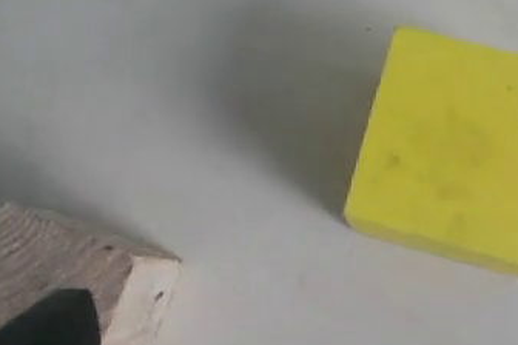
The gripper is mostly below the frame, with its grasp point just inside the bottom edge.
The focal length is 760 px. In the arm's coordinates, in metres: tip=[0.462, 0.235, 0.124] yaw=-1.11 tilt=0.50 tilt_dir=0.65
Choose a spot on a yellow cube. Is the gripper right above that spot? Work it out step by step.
Yellow cube: pixel (470, 142)
Spot straight below the gripper: (391, 282)
Offset right in the picture ≈ 0.024 m
Offset up in the picture ≈ 0.044 m
Picture right, in the arm's axes = (cos(yaw), sin(yaw)) = (cos(-1.11), sin(-1.11)) = (0.445, -0.896)
Picture up, in the arm's axes = (-sin(yaw), cos(yaw)) = (0.896, 0.445)
Move = offset right × picture right + offset up × picture up = 0.024 × (0.445, -0.896) + 0.044 × (0.896, 0.445) = (0.050, -0.002) m
Target = tip + move = (0.462, 0.235) + (0.050, -0.002) = (0.512, 0.233) m
Distance to move = √(0.050² + (-0.002)²) = 0.050 m
Lined up (within 0.02 m)? 0.050 ≥ 0.02, so no
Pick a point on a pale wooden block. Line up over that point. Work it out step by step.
Pale wooden block: pixel (33, 251)
Spot straight below the gripper: (391, 282)
Offset right in the picture ≈ -0.109 m
Offset up in the picture ≈ 0.010 m
Picture right, in the arm's axes = (cos(yaw), sin(yaw)) = (cos(-1.11), sin(-1.11)) = (0.445, -0.896)
Picture up, in the arm's axes = (-sin(yaw), cos(yaw)) = (0.896, 0.445)
Move = offset right × picture right + offset up × picture up = -0.109 × (0.445, -0.896) + 0.010 × (0.896, 0.445) = (-0.040, 0.102) m
Target = tip + move = (0.462, 0.235) + (-0.040, 0.102) = (0.422, 0.337) m
Distance to move = √((-0.040)² + 0.102²) = 0.110 m
Lined up before moving (within 0.02 m)? 0.110 ≥ 0.02, so no
